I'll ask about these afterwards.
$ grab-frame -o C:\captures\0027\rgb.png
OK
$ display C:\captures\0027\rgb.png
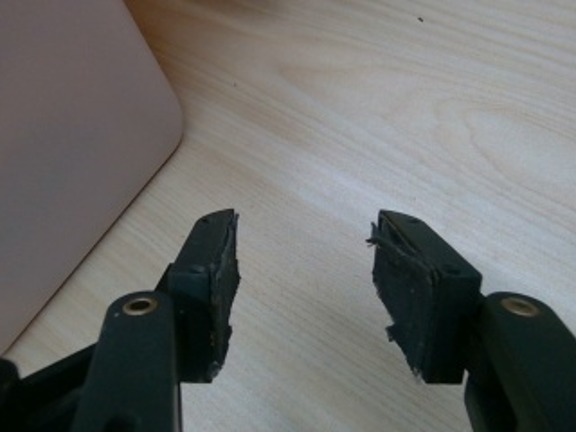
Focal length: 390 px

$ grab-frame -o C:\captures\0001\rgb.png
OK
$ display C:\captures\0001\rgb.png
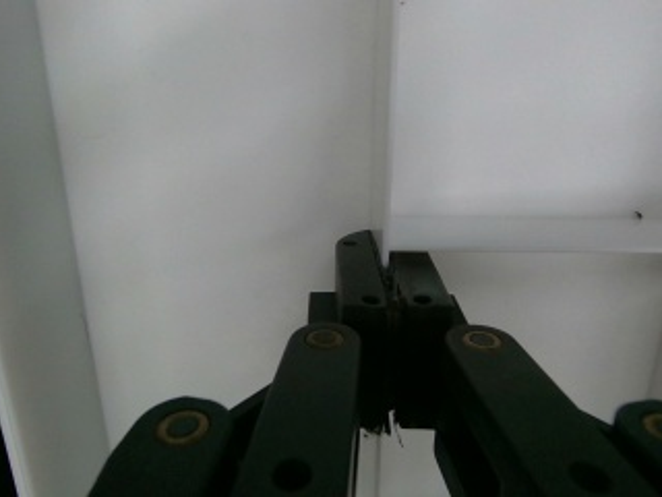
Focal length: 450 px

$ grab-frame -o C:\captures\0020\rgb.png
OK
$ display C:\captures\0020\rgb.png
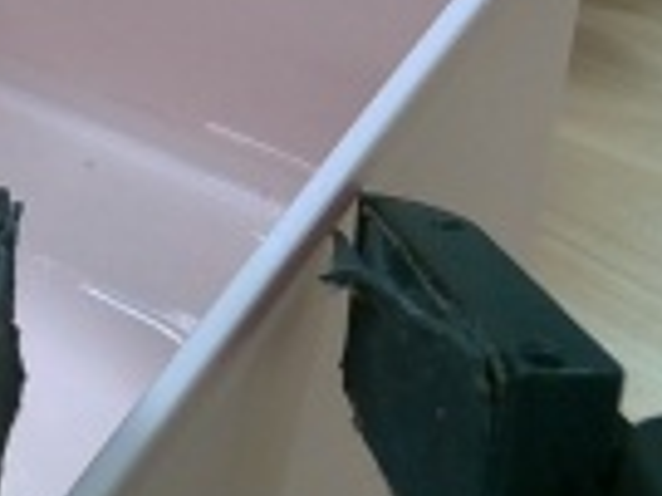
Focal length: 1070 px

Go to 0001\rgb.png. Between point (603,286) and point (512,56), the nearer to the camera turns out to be point (512,56).
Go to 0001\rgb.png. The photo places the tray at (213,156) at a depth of 16.1 cm.
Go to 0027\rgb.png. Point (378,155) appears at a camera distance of 16.8 cm.
